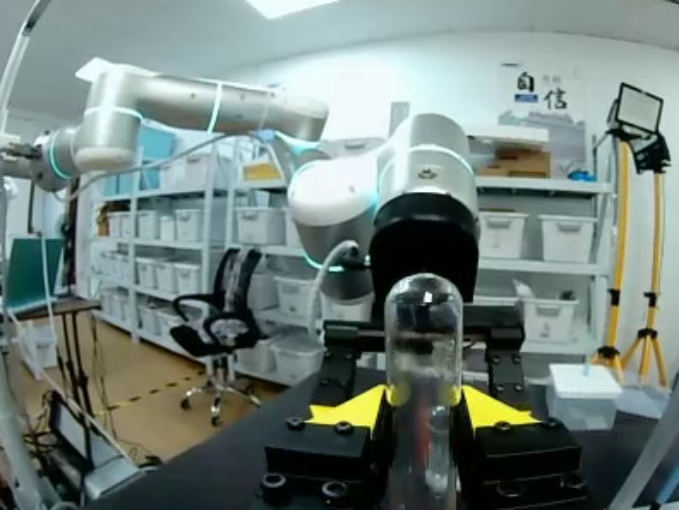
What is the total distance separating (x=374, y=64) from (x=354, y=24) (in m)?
0.365

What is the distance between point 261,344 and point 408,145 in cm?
218.3

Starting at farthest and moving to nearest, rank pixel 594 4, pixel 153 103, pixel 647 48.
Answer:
pixel 647 48, pixel 594 4, pixel 153 103

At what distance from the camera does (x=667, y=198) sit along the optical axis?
157.5 centimetres

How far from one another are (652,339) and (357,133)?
7.704ft

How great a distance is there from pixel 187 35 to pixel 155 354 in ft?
8.871

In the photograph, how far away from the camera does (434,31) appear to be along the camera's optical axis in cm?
229.8

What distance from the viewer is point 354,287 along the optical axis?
430 mm

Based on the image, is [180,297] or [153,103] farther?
[180,297]

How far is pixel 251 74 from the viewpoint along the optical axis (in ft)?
10.076

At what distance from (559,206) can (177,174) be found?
291.5cm

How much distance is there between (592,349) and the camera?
4.780 feet

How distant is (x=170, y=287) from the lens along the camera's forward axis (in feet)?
8.998

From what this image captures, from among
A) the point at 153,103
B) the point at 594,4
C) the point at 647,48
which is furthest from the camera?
the point at 647,48

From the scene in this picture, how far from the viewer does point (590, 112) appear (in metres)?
1.821

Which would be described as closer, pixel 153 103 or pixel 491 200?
pixel 153 103

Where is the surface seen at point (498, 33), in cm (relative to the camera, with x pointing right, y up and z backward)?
(105.1, 163.3, -208.8)

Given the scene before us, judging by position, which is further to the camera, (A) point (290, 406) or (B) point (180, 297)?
(B) point (180, 297)

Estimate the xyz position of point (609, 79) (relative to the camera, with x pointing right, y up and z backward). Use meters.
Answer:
(1.754, 1.240, -1.742)

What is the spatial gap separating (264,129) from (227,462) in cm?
53.6

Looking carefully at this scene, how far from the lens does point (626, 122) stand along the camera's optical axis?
1184mm

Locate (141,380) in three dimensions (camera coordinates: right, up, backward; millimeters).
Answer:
(-1492, -867, -2243)

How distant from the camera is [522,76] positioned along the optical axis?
2026mm
